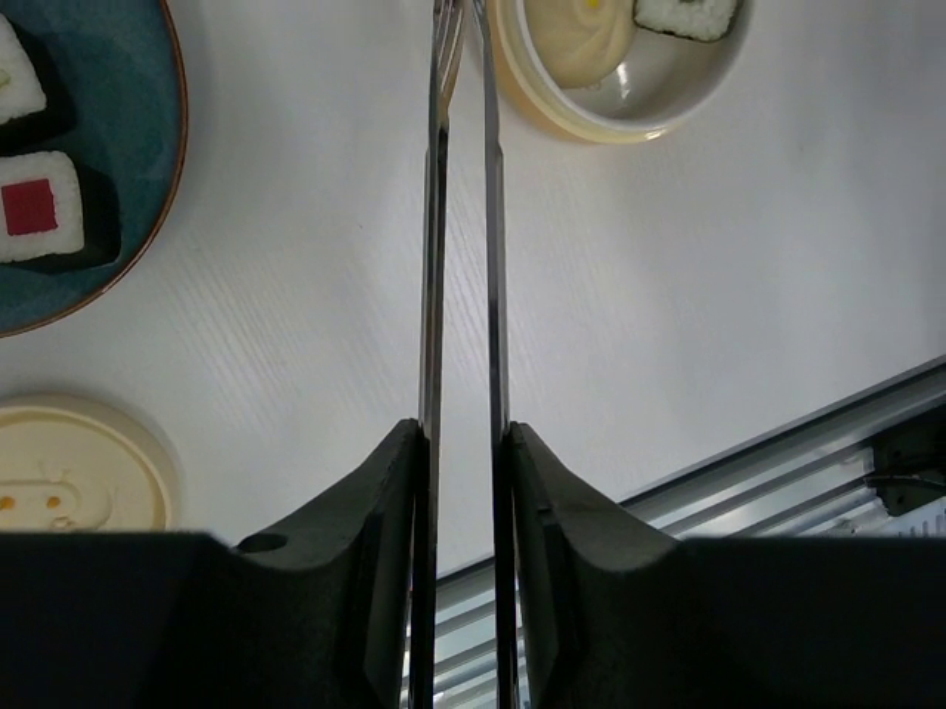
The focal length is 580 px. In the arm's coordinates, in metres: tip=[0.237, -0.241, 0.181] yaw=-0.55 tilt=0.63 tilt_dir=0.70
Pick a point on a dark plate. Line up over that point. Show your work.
Dark plate: pixel (116, 52)
Where the gripper would land: (401, 312)
Gap right in the image ≈ -0.116 m
Gap up in the image ≈ 0.117 m
Image right, in the arm's axes = (cos(yaw), sin(yaw)) = (cos(-0.55), sin(-0.55)) = (0.853, -0.523)
Image up, in the arm's axes = (-sin(yaw), cos(yaw)) = (0.523, 0.853)
Move = gap right · image right + gap up · image up = -0.116 · (0.853, -0.523) + 0.117 · (0.523, 0.853) = (-0.038, 0.160) m
Goal = tip + move = (0.237, -0.241) + (-0.038, 0.160) = (0.199, -0.081) m
Distance to move = √((-0.038)² + 0.160²) = 0.164 m
Lined up already (within 0.02 m)? 0.164 ≥ 0.02, so no
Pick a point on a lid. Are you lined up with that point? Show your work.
Lid: pixel (83, 468)
Where the gripper would land: (401, 312)
Gap right in the image ≈ -0.165 m
Gap up in the image ≈ -0.075 m
Image right, in the arm's axes = (cos(yaw), sin(yaw)) = (cos(-0.55), sin(-0.55)) = (0.853, -0.523)
Image up, in the arm's axes = (-sin(yaw), cos(yaw)) = (0.523, 0.853)
Move = gap right · image right + gap up · image up = -0.165 · (0.853, -0.523) + (-0.075) · (0.523, 0.853) = (-0.180, 0.022) m
Goal = tip + move = (0.237, -0.241) + (-0.180, 0.022) = (0.057, -0.219) m
Distance to move = √((-0.180)² + 0.022²) = 0.181 m
Lined up (within 0.02 m)? 0.181 ≥ 0.02, so no
